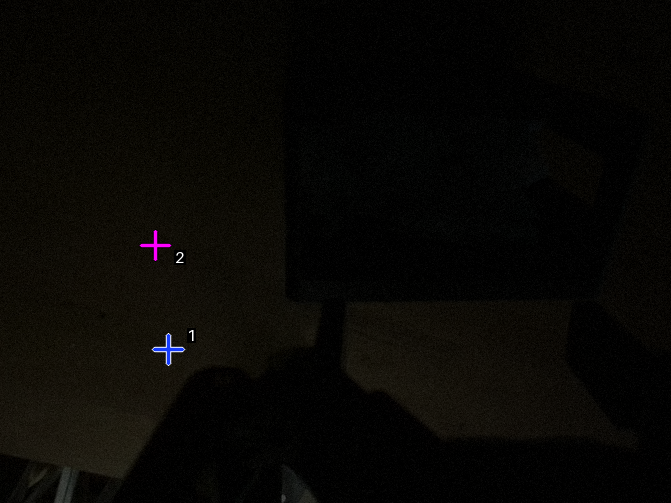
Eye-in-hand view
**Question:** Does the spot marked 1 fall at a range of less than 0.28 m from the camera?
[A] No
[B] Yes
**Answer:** [A]

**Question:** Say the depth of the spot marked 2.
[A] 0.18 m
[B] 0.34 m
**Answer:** [B]

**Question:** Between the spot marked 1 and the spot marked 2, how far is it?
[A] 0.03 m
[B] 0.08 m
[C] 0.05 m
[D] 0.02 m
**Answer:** [B]

